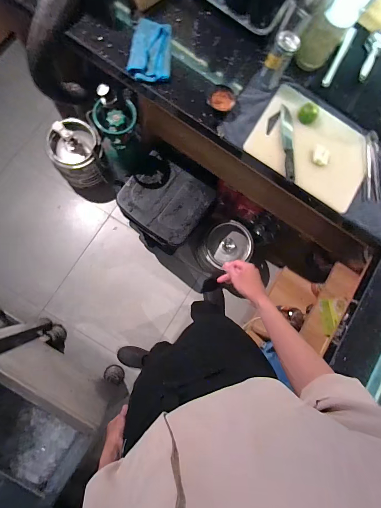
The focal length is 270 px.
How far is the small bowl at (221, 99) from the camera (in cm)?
77.5
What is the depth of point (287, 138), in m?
0.768
